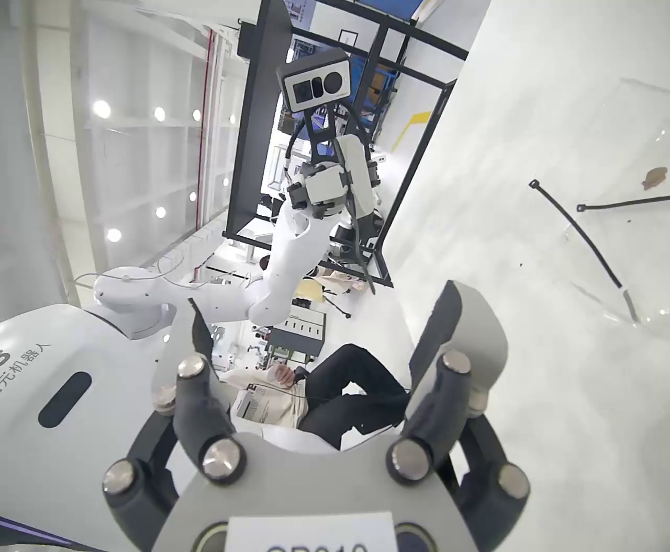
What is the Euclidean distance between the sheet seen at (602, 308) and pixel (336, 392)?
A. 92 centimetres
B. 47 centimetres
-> A.
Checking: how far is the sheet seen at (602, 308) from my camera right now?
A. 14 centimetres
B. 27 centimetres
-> A.
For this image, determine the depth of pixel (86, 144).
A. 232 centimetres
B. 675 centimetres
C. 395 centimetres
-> A.
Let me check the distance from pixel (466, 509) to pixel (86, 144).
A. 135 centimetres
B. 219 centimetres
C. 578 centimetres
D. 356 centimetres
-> D.
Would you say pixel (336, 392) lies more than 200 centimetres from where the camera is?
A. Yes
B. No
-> B.
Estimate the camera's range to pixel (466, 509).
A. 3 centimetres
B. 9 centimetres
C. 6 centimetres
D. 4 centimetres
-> C.
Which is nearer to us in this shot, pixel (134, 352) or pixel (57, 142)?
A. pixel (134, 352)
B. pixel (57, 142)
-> A.
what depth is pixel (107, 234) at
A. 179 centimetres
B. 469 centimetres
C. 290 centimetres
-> C.
